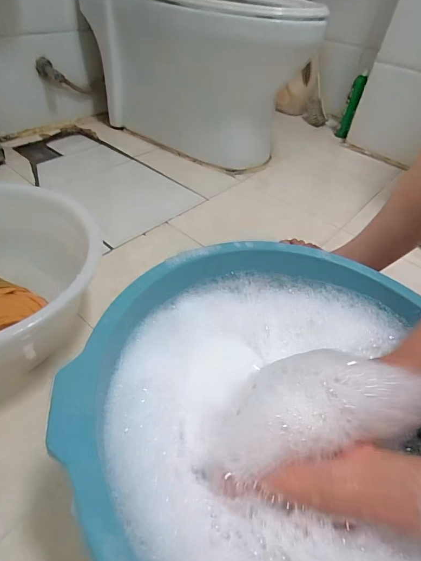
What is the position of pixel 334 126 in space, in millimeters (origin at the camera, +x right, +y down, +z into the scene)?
(452, -574, 1273)

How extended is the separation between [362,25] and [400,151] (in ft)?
1.719

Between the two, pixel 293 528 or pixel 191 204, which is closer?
pixel 293 528

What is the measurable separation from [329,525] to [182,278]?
26.3 cm

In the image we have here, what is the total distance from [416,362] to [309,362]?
0.268ft

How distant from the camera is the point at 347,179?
1.037m

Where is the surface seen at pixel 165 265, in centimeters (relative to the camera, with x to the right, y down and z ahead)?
(-5.3, -2.0, 40.9)

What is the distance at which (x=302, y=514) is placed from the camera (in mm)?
271

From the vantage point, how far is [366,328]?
1.439 ft

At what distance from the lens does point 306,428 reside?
284 millimetres

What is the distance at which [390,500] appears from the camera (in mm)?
253

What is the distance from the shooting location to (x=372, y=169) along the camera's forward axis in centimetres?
108.8

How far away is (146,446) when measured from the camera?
0.295 m

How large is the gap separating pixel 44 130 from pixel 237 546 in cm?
111.2

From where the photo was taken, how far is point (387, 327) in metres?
0.431

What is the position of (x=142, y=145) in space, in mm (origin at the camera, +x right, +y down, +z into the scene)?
(-206, -410, 1016)

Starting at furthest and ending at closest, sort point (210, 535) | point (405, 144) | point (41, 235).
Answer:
point (405, 144) > point (41, 235) > point (210, 535)

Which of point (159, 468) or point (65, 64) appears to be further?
point (65, 64)

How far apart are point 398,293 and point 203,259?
232 mm

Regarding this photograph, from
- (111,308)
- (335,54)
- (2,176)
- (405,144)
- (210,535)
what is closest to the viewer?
(210,535)

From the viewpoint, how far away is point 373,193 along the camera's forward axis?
0.985 meters

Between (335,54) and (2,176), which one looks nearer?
(2,176)

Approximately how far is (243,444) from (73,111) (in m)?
1.097
